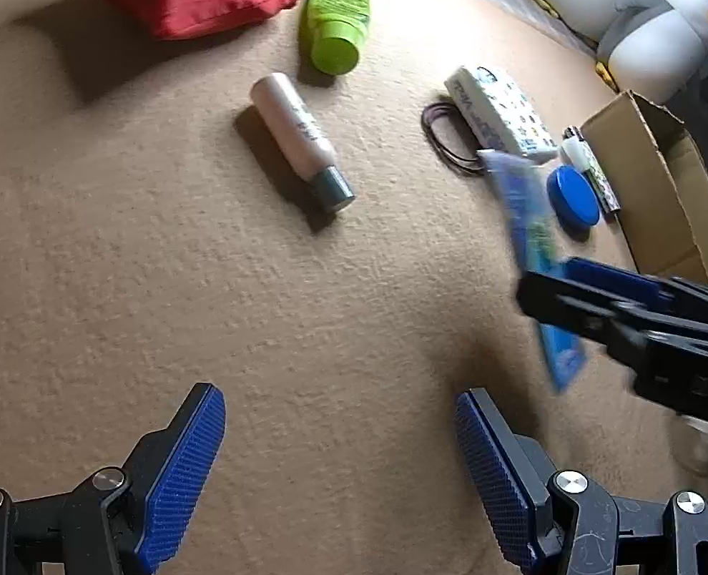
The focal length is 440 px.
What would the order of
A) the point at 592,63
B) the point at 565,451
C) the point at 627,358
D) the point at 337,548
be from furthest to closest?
1. the point at 592,63
2. the point at 565,451
3. the point at 337,548
4. the point at 627,358

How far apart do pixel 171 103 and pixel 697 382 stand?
236mm

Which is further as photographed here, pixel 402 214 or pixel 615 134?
pixel 615 134

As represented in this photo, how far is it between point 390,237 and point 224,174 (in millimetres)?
84

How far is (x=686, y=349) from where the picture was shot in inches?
3.96

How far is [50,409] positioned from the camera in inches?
4.87

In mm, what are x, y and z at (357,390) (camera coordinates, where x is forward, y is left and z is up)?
(179, -1, -42)

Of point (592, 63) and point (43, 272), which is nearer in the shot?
point (43, 272)

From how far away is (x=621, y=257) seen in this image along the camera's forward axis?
0.315 m

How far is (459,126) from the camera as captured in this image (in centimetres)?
27.0

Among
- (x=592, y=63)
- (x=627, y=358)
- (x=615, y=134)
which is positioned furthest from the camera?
(x=592, y=63)

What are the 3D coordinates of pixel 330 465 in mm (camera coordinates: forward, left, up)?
(163, 9, -70)

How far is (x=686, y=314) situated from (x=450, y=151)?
0.161m

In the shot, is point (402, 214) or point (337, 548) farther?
point (402, 214)

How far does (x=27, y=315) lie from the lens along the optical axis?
5.09 inches

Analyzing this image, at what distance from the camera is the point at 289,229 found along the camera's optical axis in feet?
0.623

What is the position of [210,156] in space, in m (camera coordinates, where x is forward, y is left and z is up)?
(0.184, 0.064, 0.059)

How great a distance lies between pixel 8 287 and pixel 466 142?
26.3cm

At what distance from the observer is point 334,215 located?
7.99 inches

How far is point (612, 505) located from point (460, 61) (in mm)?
325

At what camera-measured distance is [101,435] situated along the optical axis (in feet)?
0.426

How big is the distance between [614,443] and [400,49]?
306mm

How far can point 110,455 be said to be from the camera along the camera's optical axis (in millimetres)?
129
